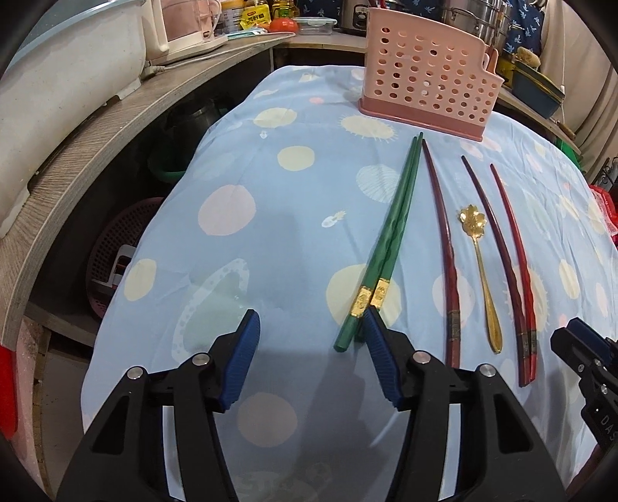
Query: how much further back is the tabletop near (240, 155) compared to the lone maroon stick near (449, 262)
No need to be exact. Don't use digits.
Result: six centimetres
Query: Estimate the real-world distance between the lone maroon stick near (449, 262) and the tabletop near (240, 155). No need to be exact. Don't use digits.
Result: twenty centimetres
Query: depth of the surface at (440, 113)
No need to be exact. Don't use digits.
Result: twenty-three centimetres
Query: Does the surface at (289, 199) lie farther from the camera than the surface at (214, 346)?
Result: yes
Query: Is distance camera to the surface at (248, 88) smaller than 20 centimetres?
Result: no
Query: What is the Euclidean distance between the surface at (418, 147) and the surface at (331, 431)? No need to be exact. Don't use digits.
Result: twenty-six centimetres
